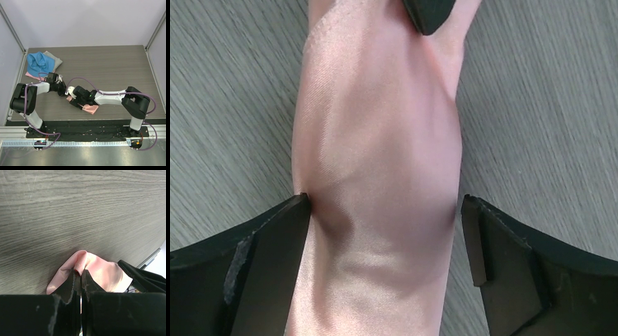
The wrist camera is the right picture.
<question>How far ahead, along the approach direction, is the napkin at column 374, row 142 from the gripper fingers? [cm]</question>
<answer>It's 0.8 cm.</answer>
